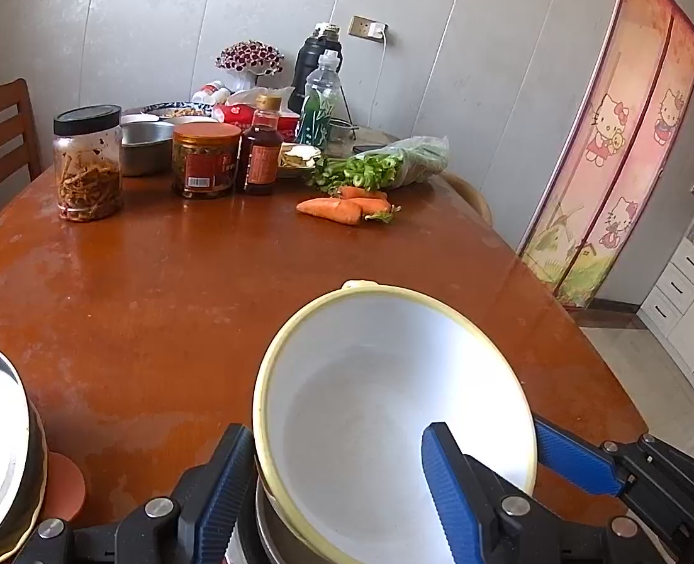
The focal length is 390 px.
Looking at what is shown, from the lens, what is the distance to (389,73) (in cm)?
120.4

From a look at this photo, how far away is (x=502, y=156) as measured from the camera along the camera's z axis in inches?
59.02

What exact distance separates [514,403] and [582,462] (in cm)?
4.1

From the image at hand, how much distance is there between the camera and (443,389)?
16.7 cm

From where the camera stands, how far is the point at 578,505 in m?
0.244

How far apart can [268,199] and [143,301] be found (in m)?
0.283

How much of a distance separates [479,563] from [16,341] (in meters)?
0.366

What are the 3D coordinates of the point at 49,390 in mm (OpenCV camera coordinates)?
(-225, 74, 219)

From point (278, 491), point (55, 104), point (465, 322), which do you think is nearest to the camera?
point (278, 491)

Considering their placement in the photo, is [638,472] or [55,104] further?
[55,104]

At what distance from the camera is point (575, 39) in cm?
118.8

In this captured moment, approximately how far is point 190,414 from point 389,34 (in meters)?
1.305

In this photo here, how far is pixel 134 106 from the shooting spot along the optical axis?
1049 millimetres

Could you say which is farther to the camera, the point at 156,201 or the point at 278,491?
the point at 156,201

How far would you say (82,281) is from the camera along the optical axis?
0.325 metres

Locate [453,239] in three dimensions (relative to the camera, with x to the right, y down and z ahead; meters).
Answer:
(0.174, -0.072, 0.612)

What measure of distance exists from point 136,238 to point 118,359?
19.4 centimetres

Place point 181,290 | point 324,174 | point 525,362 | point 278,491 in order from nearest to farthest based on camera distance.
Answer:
point 278,491 → point 181,290 → point 525,362 → point 324,174

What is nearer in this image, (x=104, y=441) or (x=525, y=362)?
(x=104, y=441)

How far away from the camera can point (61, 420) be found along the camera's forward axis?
20.4 cm

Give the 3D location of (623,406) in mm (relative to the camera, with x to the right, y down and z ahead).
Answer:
(340, 140, 366)

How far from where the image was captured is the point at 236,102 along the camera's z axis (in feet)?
2.377

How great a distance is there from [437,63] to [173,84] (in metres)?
0.897
